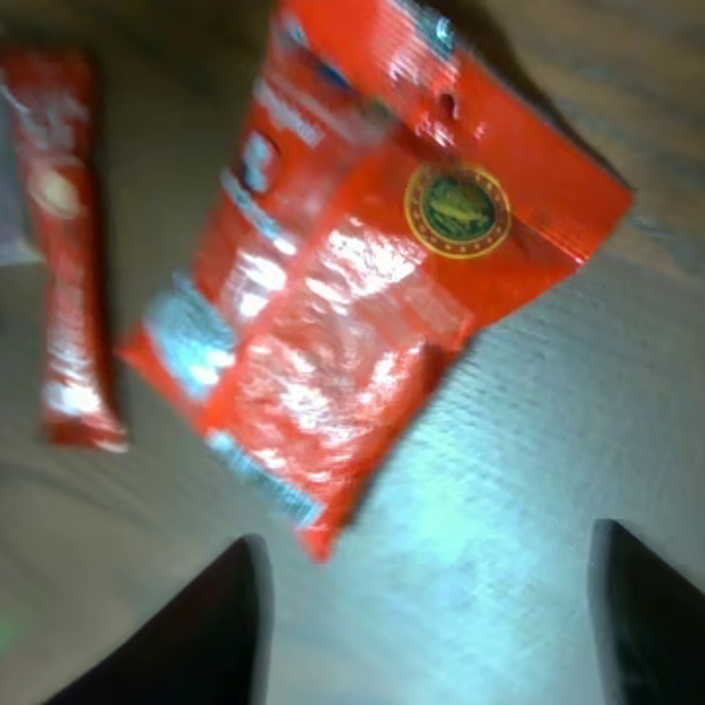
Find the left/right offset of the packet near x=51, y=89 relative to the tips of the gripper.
left by 135 millimetres
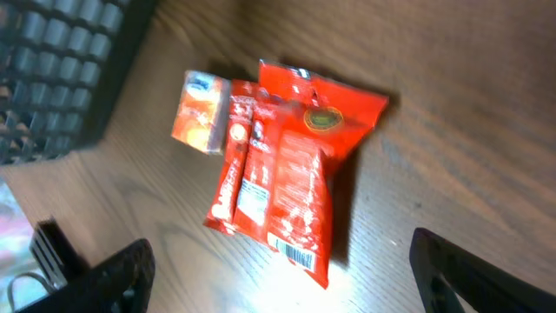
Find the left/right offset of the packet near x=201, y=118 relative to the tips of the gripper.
left by 73 millimetres
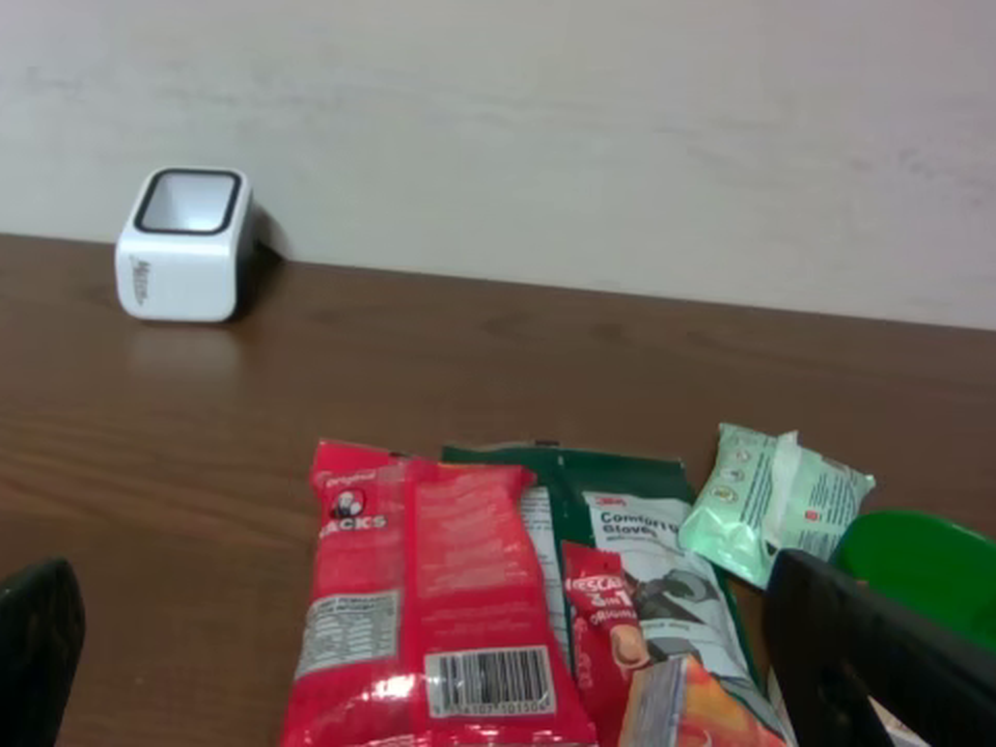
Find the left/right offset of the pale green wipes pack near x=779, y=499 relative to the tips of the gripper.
right by 181 millimetres
